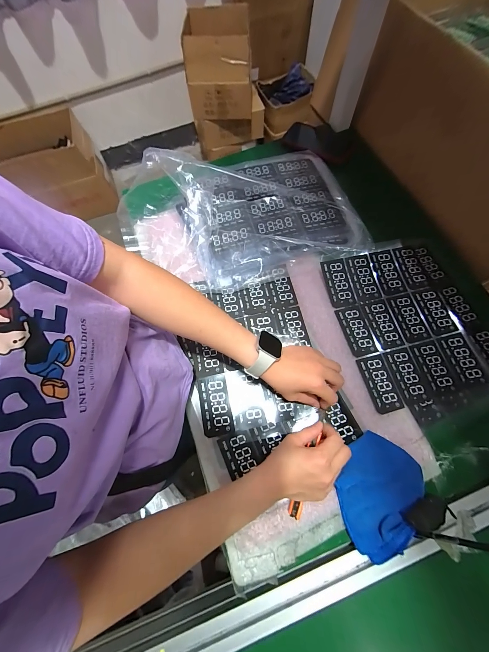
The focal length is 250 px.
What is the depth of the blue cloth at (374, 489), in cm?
34.8
